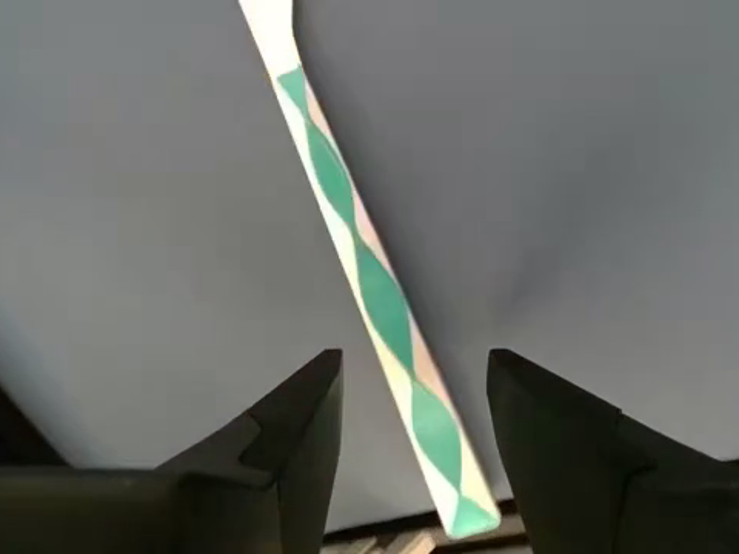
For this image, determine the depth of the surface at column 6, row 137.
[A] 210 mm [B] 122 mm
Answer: B
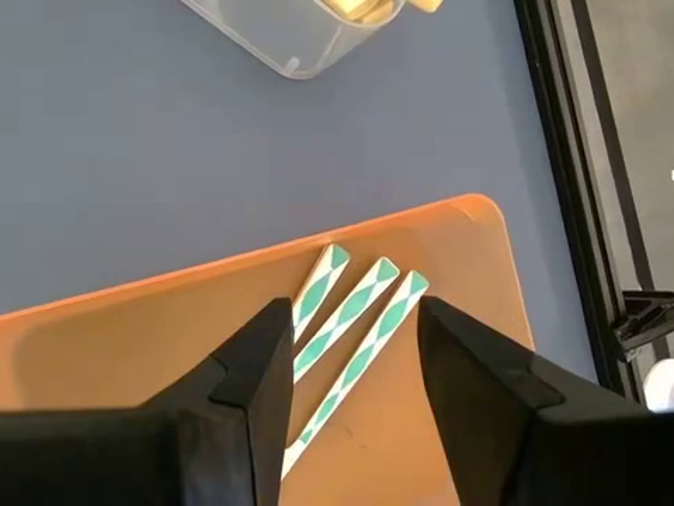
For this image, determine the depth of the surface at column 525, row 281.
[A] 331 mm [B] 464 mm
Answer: A
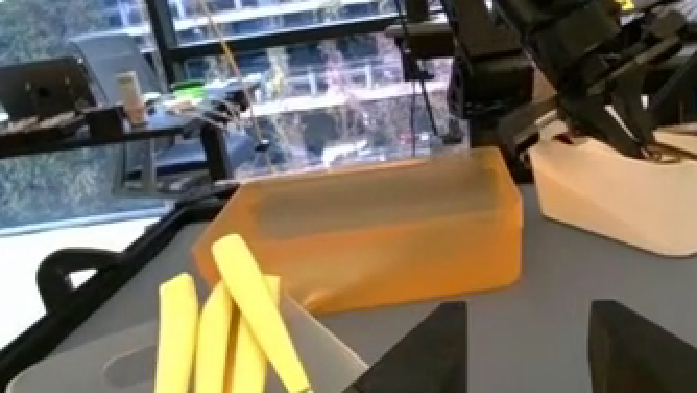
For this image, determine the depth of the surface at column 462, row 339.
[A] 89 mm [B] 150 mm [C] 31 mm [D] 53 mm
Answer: A
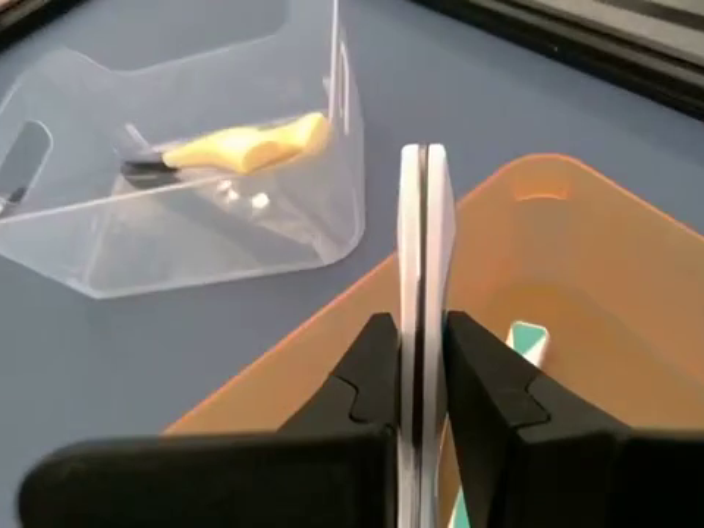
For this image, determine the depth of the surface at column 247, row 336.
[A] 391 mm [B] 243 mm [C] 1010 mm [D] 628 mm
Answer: B
